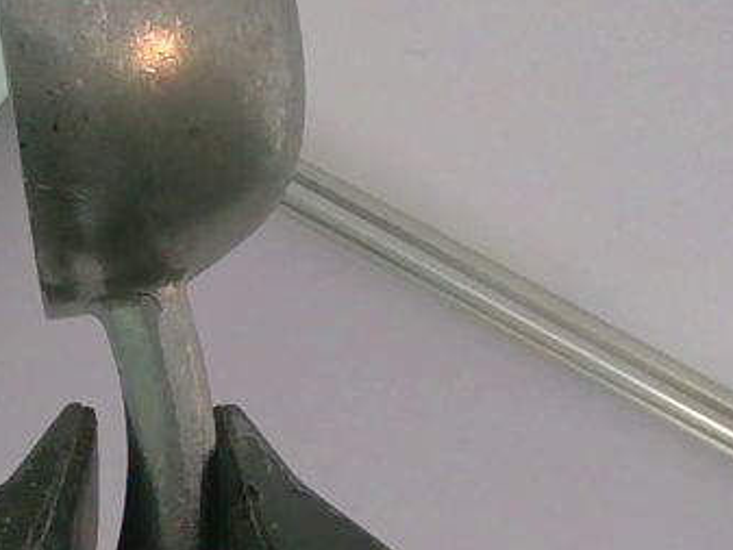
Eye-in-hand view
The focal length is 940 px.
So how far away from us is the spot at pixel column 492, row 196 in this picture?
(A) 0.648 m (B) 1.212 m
(A) 0.648 m
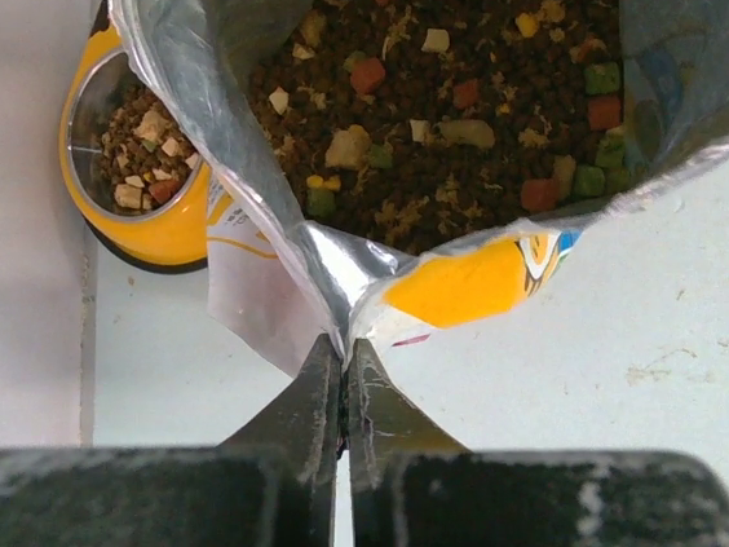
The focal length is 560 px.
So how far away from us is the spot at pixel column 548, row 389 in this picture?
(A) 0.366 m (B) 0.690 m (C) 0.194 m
(A) 0.366 m
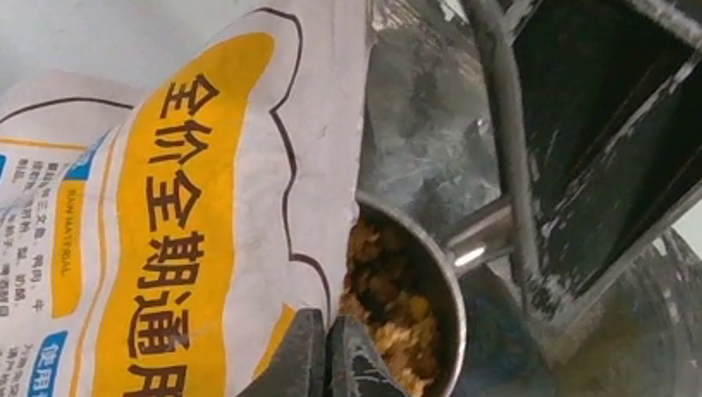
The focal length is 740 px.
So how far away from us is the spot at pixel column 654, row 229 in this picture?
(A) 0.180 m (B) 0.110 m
(A) 0.180 m
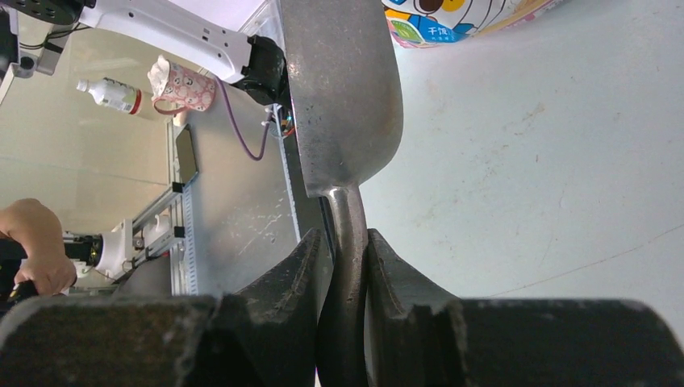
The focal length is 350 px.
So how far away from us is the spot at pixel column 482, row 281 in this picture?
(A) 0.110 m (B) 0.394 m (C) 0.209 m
(B) 0.394 m
